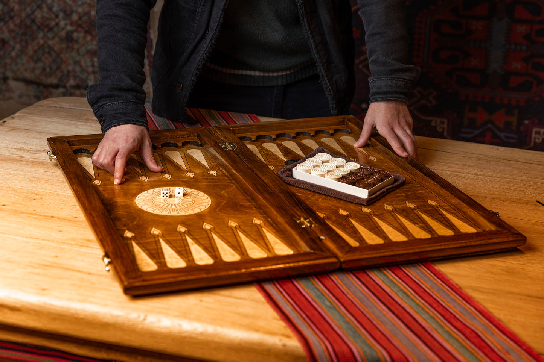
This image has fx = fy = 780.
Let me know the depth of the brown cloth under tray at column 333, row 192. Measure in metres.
1.261 m.
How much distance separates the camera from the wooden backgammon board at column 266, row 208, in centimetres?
120.5 cm.
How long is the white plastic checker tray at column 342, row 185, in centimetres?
16.1 cm.
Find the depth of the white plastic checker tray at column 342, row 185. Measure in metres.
1.257 m.
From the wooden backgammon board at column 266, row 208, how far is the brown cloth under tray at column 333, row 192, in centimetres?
12.3 cm.
